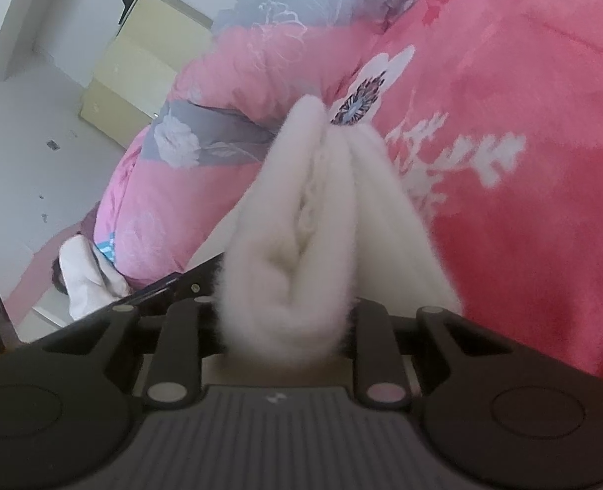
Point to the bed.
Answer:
(543, 140)

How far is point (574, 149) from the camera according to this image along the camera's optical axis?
0.101 m

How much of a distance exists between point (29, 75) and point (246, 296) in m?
3.270

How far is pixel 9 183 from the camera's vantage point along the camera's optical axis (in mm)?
1553

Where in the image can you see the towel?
(319, 210)

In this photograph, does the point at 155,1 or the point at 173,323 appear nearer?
the point at 173,323

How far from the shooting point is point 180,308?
92mm

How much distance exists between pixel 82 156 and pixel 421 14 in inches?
91.30

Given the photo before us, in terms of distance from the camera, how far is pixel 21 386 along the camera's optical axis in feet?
0.160

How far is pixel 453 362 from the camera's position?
6.7cm

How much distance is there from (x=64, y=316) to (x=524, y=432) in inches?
62.31

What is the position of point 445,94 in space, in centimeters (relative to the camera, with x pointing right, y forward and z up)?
(9.8, 22.1, 9.8)

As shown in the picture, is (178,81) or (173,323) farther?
(178,81)

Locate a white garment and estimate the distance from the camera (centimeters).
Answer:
(90, 280), 73.9 centimeters

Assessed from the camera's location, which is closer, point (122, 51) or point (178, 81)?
point (178, 81)

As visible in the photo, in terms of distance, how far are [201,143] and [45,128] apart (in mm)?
2131

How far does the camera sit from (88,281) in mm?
739

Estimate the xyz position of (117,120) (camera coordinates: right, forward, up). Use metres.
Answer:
(-1.286, 2.262, 0.851)

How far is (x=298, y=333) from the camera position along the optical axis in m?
0.089

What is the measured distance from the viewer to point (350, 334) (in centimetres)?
8.9
